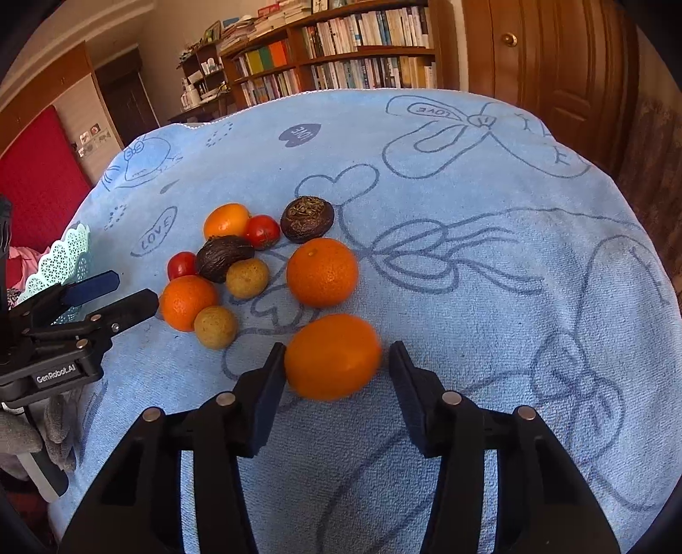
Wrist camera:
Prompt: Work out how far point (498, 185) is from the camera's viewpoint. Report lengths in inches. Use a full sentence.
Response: From the lens, point (498, 185) is about 7 in away.

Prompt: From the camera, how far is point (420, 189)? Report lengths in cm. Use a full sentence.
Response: Seen from the camera, point (420, 189) lies at a depth of 20 cm.

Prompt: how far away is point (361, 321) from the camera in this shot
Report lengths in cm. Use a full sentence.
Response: The range from the camera to point (361, 321) is 12 cm.

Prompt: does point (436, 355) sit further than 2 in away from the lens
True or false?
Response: true

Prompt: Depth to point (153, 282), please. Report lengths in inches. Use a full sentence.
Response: From where the picture was taken, point (153, 282) is about 8 in away.

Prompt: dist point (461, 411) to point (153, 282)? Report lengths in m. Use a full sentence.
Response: Point (153, 282) lies at a distance from point (461, 411) of about 0.25 m.

